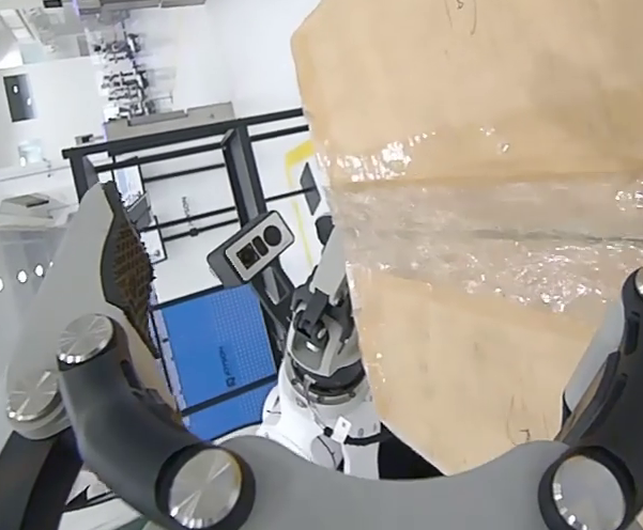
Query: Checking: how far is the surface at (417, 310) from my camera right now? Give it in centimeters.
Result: 25.3cm
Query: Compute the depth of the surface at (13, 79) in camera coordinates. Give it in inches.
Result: 209.4in
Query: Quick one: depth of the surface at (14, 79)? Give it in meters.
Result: 5.316m
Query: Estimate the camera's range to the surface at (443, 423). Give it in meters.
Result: 0.261m
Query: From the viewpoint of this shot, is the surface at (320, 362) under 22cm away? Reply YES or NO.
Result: NO
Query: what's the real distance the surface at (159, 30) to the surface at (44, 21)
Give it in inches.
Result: 41.9in
